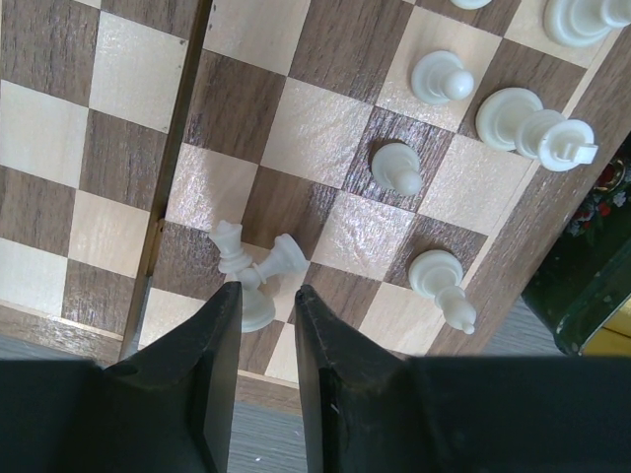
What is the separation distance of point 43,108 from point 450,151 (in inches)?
5.47

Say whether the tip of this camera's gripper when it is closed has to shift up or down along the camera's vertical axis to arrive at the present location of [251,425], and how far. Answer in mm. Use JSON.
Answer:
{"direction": "down", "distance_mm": 88}

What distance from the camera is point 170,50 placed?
131mm

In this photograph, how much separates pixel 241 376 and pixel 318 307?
9.1cm

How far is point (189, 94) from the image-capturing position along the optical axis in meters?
0.14

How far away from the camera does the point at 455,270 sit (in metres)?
0.16

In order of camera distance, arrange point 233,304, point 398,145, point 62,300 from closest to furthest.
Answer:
point 233,304 → point 398,145 → point 62,300

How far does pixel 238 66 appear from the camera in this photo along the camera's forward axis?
13.4cm

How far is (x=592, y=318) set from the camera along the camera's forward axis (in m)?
0.15

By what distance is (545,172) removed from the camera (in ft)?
0.51

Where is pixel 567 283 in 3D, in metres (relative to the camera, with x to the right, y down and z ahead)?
(0.092, 0.017, 0.165)

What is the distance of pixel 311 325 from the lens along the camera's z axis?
3.97 inches

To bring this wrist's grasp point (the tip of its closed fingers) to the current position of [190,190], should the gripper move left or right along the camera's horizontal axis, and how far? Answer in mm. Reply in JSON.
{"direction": "left", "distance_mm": 27}

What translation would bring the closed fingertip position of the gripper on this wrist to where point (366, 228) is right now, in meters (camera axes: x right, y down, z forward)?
(0.036, -0.023, 0.013)

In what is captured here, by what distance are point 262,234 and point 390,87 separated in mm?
67

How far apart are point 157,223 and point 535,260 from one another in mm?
146

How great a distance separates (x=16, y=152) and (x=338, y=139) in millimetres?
114

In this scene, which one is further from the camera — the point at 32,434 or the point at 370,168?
the point at 370,168

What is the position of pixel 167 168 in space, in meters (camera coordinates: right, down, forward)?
(-0.053, -0.024, 0.147)

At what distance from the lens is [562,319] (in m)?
0.16

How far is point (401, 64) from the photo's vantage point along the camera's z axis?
0.451ft

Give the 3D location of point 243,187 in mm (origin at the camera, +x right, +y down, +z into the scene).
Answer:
(-26, -17, 151)

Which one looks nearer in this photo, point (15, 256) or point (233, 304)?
point (233, 304)

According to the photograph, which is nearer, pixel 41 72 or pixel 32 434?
pixel 32 434

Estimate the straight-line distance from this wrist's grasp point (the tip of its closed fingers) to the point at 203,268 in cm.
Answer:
3.1

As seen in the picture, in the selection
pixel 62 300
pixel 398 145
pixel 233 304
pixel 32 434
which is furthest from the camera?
pixel 62 300

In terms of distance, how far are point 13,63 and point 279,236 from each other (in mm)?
106
